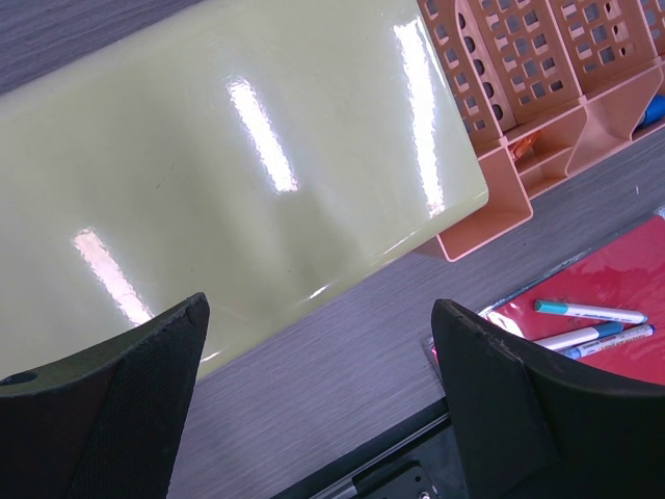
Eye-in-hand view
Prompt: If the marker at (546, 307) switched sides relative to the gripper, would it end up on the camera's right?
Response: no

Prompt: Imagine arms parked at each side of the frame. Which arm, right or left, would need to stretch more to reach the marker at (546, 307)?
Response: left

